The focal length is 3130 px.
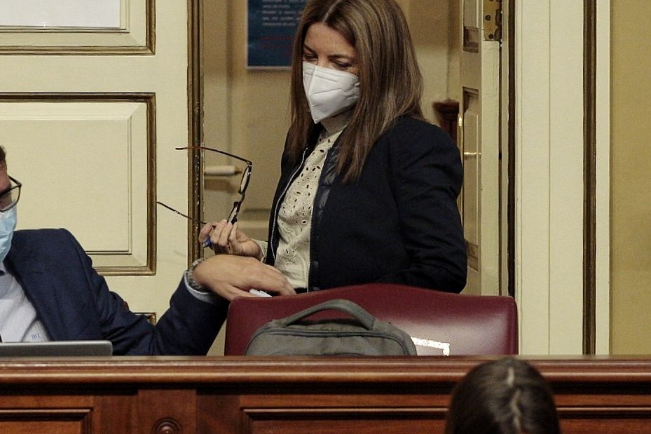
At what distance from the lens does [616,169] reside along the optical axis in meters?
9.66

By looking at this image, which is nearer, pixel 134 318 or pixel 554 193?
pixel 134 318

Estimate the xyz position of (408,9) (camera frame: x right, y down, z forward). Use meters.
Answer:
(0.34, -0.85, 12.87)

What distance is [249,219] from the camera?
43.8 feet

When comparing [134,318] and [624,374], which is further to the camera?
[134,318]

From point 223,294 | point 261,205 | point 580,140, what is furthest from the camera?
point 261,205

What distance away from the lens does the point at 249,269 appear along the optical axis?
693 centimetres

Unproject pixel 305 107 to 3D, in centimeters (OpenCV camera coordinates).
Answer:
(-5, -26, 756)

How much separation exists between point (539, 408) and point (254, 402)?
1.39 m

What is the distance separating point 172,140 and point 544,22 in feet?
4.13

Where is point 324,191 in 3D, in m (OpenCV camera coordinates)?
(0.00, -0.06, 7.34)

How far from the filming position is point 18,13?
9830 mm

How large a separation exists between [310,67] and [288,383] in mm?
2007

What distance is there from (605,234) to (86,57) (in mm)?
1735

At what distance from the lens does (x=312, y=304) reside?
6.28 metres

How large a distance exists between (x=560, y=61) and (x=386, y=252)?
250 cm

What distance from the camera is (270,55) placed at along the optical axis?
1339cm

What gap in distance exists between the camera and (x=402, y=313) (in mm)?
6383

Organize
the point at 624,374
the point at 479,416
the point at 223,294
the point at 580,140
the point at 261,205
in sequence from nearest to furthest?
the point at 479,416 → the point at 624,374 → the point at 223,294 → the point at 580,140 → the point at 261,205

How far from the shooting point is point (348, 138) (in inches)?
289

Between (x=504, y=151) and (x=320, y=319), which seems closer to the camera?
(x=320, y=319)

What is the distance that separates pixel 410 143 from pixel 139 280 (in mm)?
2822

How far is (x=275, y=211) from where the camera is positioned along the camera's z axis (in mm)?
7670
